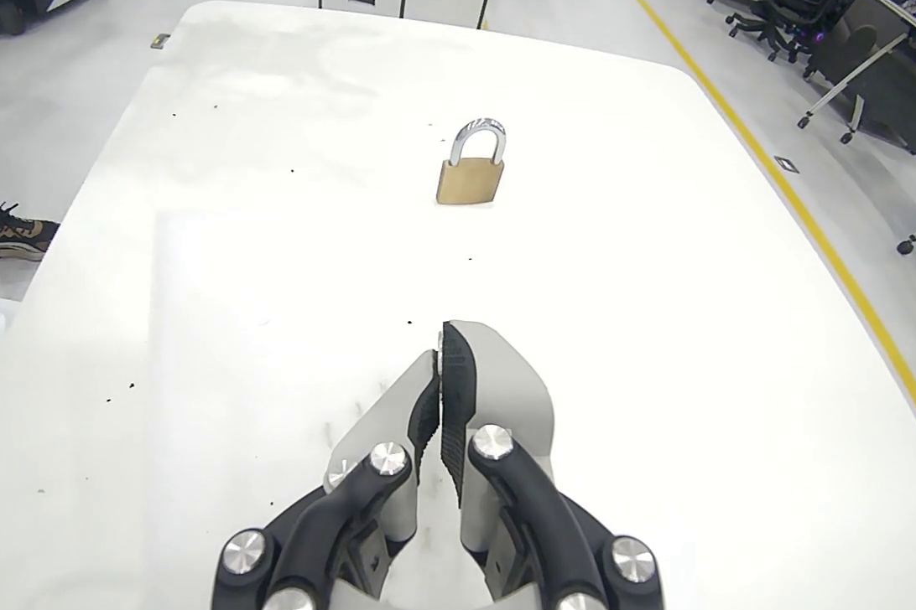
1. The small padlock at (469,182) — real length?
2.3 inches
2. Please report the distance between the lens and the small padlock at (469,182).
11.1 inches
